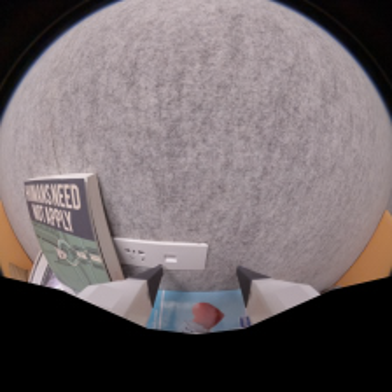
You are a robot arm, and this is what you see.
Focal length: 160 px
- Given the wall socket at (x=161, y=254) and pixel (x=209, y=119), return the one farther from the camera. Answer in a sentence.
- The wall socket at (x=161, y=254) is the farther one.
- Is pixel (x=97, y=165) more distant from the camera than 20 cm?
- No
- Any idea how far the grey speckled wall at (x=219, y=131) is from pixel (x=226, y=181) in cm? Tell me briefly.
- Around 3.5 cm.
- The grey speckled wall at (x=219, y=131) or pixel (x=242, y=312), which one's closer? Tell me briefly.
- Looks like the grey speckled wall at (x=219, y=131).
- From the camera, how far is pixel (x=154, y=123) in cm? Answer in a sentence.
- I'd estimate 8.5 cm.
